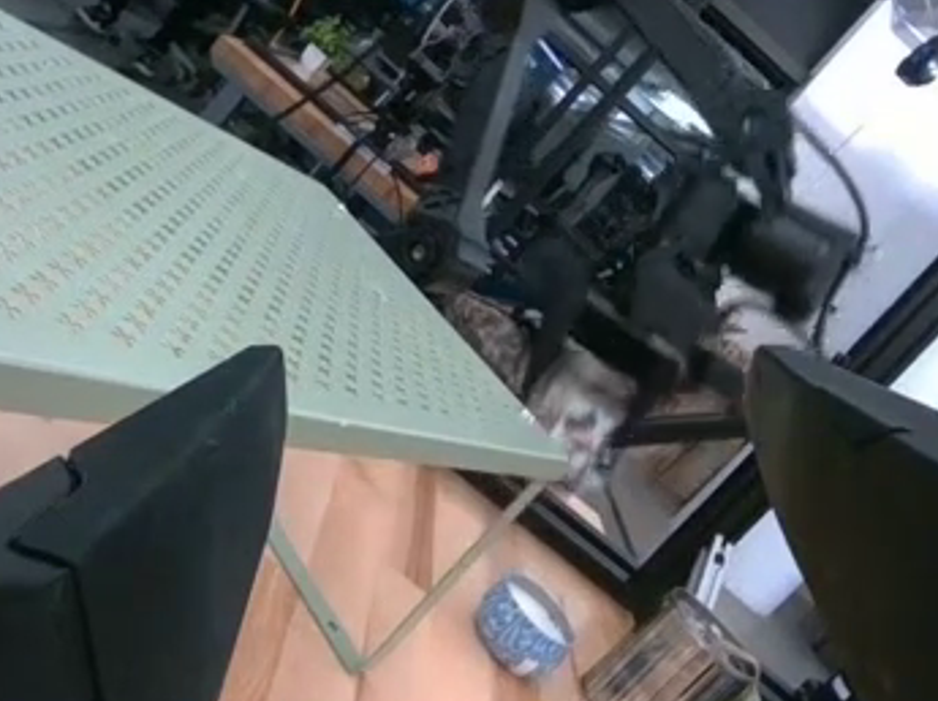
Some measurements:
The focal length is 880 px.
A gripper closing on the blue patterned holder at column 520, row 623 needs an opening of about 0.067 meters.
